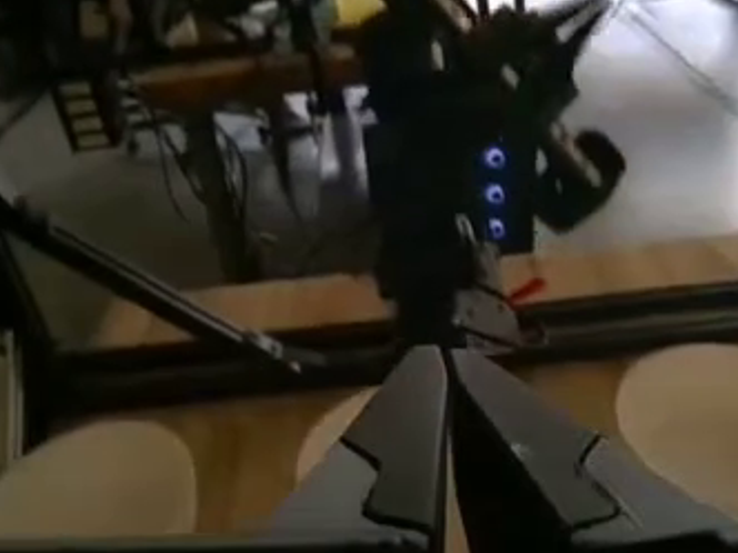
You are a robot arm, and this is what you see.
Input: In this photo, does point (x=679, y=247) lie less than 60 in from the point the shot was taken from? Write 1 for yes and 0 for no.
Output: 1
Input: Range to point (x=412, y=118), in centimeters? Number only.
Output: 46.5
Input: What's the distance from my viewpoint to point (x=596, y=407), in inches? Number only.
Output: 24.8
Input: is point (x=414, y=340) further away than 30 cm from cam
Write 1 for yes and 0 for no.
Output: 1
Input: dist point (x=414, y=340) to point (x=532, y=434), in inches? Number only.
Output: 24.0
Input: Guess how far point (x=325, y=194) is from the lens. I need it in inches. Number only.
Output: 108.7
